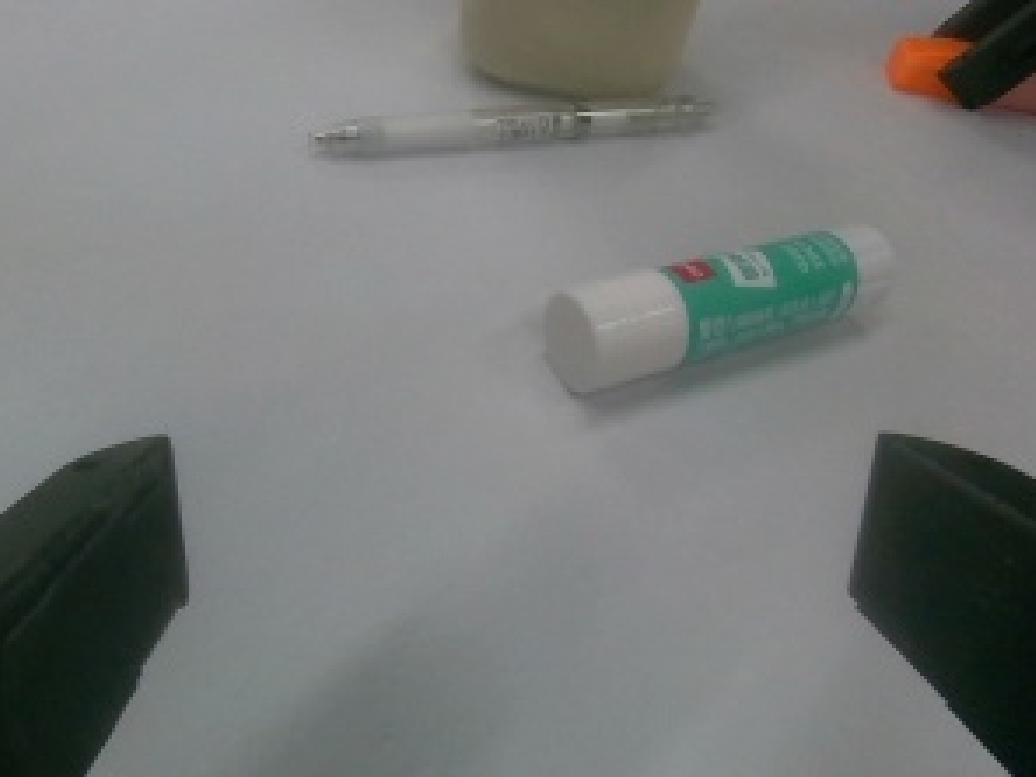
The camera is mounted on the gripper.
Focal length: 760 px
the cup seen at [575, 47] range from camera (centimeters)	26.2
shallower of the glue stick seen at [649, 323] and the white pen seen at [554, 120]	glue stick
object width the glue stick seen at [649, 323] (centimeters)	2.5
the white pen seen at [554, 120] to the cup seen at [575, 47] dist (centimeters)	2.8
